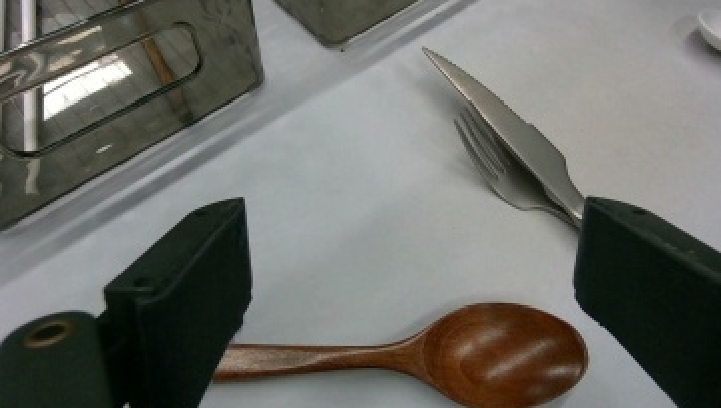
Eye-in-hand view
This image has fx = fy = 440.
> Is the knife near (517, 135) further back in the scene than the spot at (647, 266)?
Yes.
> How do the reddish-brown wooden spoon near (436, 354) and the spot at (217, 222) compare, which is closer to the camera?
spot at (217, 222)
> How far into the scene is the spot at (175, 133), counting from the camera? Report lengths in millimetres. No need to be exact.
230
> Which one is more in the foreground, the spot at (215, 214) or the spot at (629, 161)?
spot at (215, 214)
